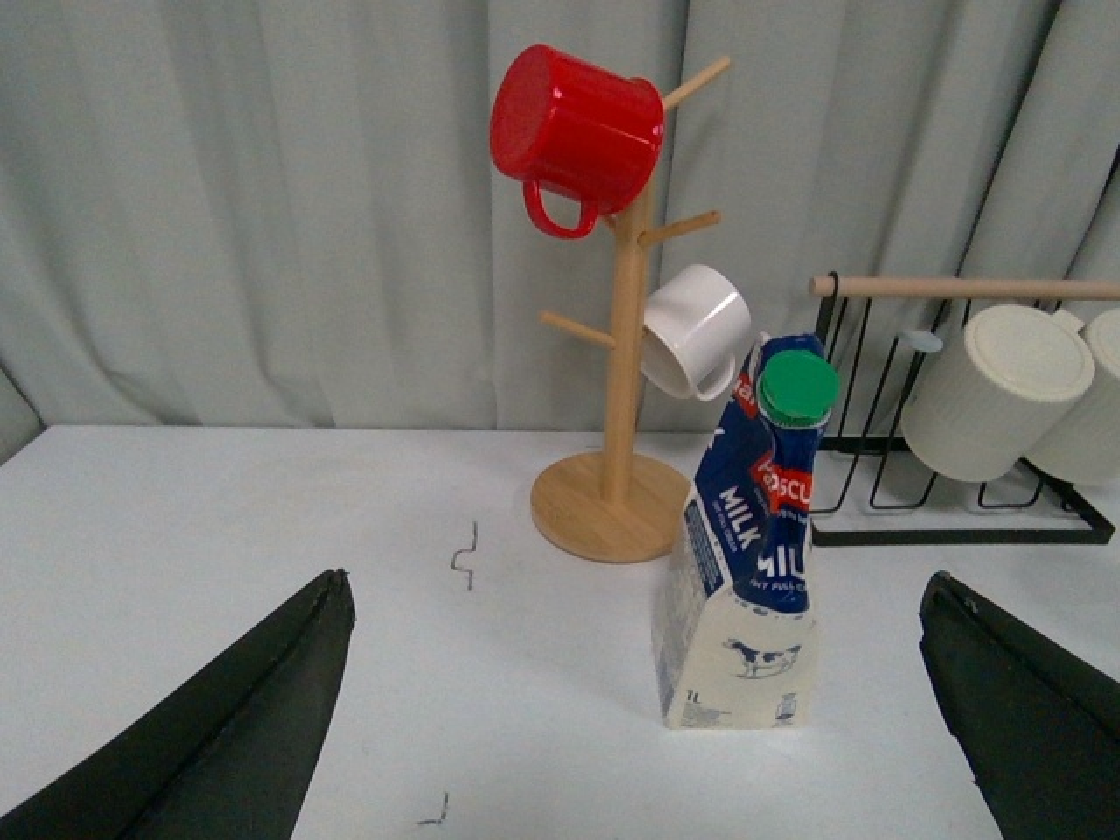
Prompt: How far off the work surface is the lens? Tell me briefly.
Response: It's 33.5 cm up.

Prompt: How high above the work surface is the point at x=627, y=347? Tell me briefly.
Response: It's 14.3 cm up.

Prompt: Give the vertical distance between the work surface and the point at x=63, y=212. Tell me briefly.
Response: It's 20.3 cm up.

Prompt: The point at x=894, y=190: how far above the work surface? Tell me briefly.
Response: Its height is 22.4 cm.

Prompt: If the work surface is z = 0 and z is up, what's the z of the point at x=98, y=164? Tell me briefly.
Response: Its height is 23.9 cm.

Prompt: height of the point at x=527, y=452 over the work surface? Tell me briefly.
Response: It's 0.0 cm up.

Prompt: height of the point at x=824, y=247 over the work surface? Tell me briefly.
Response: Its height is 18.0 cm.

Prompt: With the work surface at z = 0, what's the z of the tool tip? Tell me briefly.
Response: I'd estimate 26.4 cm.

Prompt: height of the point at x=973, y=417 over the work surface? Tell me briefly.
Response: It's 11.7 cm up.

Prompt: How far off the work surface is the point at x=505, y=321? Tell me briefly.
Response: It's 12.2 cm up.

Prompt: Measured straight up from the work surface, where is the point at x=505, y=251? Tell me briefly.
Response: It's 18.0 cm up.

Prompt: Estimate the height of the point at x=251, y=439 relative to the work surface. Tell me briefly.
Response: It's 0.0 cm up.

